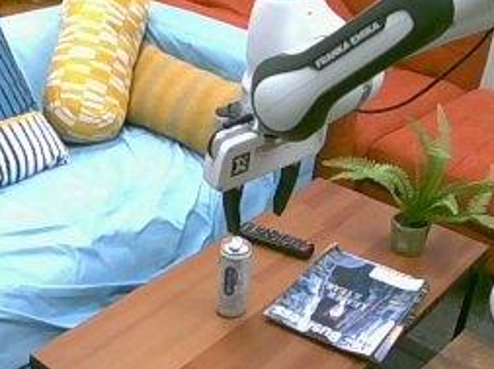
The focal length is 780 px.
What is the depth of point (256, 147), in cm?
103.1
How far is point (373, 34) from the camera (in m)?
0.762
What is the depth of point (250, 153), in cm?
103.0
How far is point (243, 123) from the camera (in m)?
1.003
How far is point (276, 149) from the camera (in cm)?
105.5
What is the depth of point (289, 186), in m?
1.134
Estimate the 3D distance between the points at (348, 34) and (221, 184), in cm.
29.8
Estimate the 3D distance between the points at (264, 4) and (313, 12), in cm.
5.8
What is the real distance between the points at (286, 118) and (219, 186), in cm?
19.1
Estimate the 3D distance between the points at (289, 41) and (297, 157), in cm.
20.6
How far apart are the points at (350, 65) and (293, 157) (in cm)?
30.3
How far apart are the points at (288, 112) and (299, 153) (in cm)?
24.9
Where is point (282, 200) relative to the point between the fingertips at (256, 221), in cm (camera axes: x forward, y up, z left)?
-0.2, 3.2, -3.7
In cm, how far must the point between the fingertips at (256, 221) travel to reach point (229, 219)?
5.6
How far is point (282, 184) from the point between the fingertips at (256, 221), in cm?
6.6
